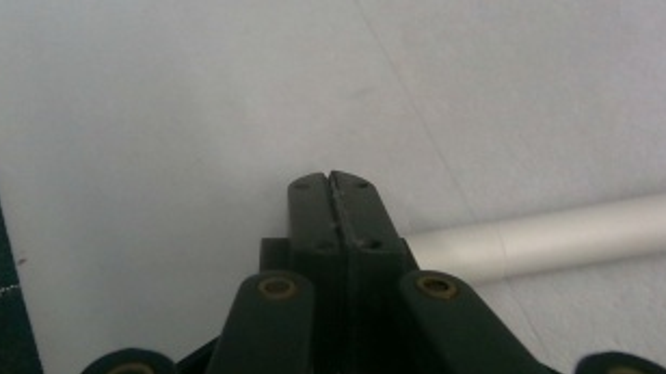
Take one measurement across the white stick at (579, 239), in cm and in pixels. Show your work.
Actual size ≈ 1.2 cm
Endpoints: (575, 210), (583, 264)
Apparent size = sqrt((583 - 575)^2 + (264 - 210)^2) = 55 px
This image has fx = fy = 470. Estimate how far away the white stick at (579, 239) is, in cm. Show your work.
Depth = focal length * actual size / apparent size = 470 * 1.2 / 55 = 10.3 cm
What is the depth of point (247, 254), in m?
0.115
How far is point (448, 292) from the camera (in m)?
0.068
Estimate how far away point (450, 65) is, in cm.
12.3
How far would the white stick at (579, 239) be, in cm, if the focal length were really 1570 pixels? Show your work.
Depth = focal length * actual size / apparent size = 1570 * 1.2 / 55 = 34.3 cm
